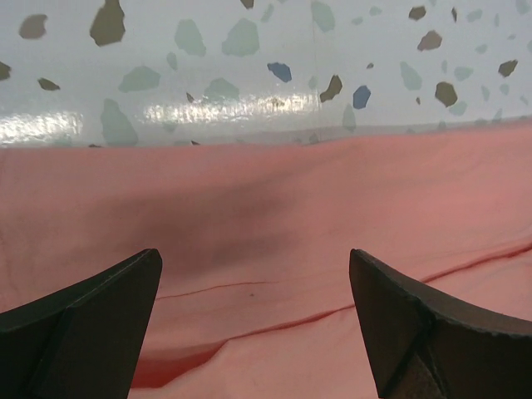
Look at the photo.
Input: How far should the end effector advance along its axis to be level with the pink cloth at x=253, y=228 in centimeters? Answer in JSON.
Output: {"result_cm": 4.1}
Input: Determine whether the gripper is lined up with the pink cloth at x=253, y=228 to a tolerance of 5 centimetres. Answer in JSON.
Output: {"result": true}
